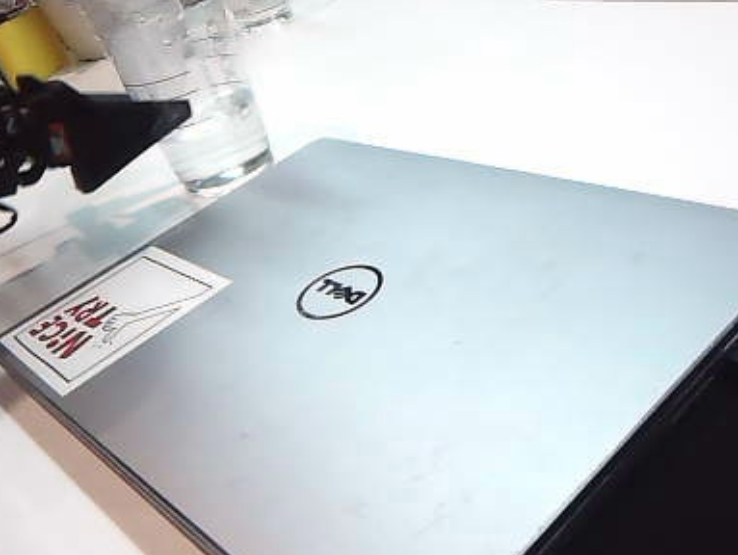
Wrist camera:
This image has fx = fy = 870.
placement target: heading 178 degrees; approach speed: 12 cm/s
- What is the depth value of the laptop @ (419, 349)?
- 0.342 meters
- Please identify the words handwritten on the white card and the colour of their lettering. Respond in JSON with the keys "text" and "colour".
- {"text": "NICE TRY", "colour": "red"}
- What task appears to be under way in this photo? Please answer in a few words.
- Unclear; possibly handling tabletop items
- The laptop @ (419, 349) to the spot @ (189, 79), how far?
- 0.273 meters
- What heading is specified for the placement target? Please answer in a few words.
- 178 degrees
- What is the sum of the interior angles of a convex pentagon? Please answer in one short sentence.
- The interior angles of a convex pentagon sum to 540 degrees.
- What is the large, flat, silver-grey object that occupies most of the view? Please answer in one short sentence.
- It is a closed laptop.
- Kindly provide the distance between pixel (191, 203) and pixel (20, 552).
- 0.290 meters
